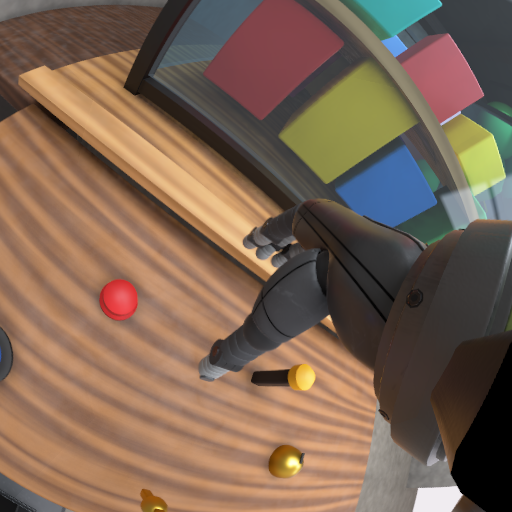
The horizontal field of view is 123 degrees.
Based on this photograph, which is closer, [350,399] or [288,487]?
[288,487]

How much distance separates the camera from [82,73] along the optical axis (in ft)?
0.92

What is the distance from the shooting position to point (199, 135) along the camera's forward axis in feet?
1.31

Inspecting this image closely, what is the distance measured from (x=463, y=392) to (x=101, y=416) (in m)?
0.32

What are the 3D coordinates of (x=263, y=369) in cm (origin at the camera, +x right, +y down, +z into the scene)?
(1.2, 18.9, 36.7)

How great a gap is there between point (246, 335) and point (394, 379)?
65 millimetres

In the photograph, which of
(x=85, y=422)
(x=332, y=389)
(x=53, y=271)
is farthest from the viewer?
(x=332, y=389)

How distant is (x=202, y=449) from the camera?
246mm

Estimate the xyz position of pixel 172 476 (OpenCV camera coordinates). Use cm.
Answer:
(-10.9, 28.7, 20.2)

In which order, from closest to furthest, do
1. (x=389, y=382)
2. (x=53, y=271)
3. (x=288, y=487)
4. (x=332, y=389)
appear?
(x=389, y=382) → (x=53, y=271) → (x=288, y=487) → (x=332, y=389)

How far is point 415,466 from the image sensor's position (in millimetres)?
1953

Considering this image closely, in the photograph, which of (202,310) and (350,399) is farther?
(350,399)

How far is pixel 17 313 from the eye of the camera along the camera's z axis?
0.17 m

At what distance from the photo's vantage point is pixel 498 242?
27 millimetres

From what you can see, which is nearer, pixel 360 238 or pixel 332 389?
pixel 360 238

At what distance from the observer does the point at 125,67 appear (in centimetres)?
36.1

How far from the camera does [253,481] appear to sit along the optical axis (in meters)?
0.26

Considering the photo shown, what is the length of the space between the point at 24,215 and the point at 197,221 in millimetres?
258

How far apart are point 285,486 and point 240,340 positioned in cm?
41.8

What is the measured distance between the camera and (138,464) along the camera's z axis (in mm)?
188

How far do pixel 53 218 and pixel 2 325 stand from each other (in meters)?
0.16

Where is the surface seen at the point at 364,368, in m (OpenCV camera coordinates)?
(0.297, 0.308, 0.556)

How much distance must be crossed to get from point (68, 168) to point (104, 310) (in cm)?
23.1
